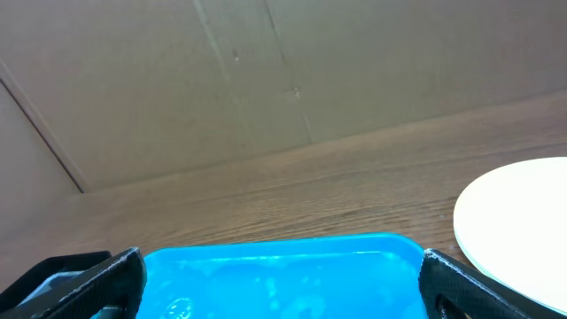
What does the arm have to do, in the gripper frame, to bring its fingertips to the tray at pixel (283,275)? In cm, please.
0.2 cm to the right, 19.1 cm down and 17.6 cm forward
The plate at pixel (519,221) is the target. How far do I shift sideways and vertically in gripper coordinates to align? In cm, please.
23.7 cm to the right and 10.3 cm down
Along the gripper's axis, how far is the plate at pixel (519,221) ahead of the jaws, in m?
Approximately 0.162 m
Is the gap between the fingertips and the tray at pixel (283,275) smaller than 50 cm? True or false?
True
